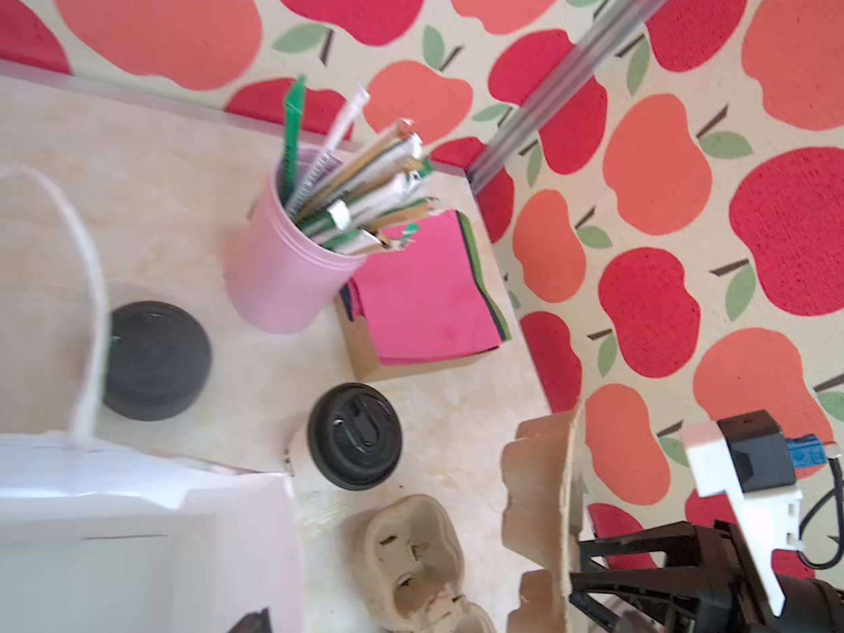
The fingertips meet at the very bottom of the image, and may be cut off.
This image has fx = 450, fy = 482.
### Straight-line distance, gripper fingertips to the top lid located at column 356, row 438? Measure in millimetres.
292 millimeters.

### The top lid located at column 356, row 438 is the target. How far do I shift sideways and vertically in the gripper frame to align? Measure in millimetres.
Left: 73 millimeters; down: 126 millimeters.

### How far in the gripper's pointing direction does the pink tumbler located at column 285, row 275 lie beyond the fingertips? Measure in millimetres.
342 millimeters.

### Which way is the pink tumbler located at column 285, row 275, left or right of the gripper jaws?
Left.

